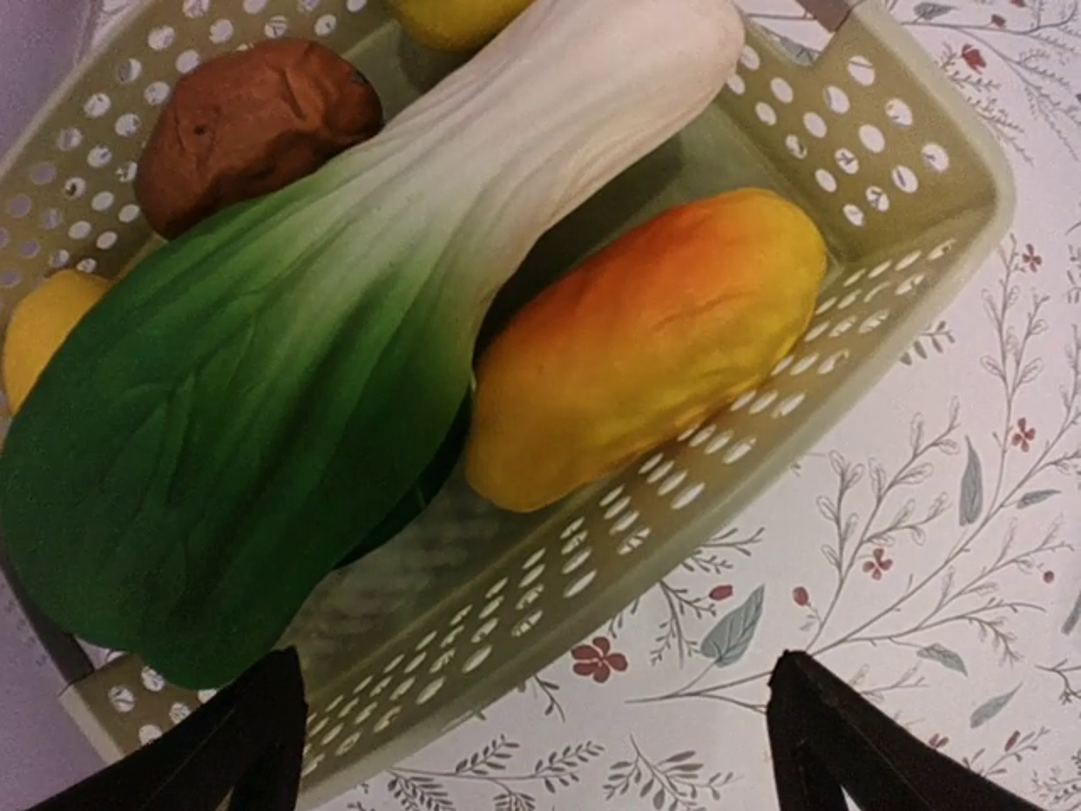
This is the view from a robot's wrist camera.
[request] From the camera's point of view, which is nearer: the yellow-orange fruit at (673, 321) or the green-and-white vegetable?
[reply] The green-and-white vegetable
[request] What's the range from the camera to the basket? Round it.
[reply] About 0.19m
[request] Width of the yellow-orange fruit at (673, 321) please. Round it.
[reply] About 0.05m
